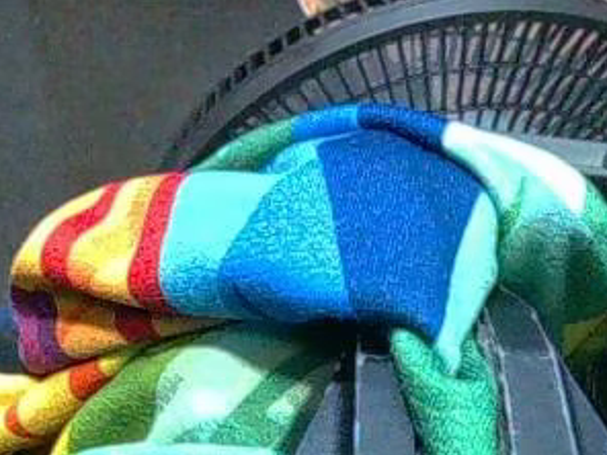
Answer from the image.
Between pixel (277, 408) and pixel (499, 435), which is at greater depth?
pixel (277, 408)
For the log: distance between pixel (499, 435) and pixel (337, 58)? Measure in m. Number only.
0.264
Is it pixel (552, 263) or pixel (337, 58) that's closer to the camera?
pixel (552, 263)
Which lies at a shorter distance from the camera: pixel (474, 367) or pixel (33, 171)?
pixel (474, 367)
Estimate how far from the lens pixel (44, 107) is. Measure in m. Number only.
1.029
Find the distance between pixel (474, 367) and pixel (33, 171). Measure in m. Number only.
0.947
